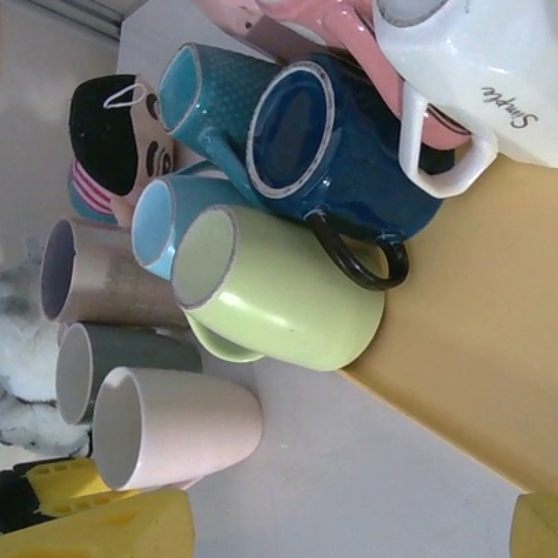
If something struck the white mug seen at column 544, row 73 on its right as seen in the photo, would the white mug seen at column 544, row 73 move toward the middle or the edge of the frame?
the middle
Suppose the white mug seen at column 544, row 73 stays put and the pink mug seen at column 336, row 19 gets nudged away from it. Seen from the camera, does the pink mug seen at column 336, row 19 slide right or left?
left
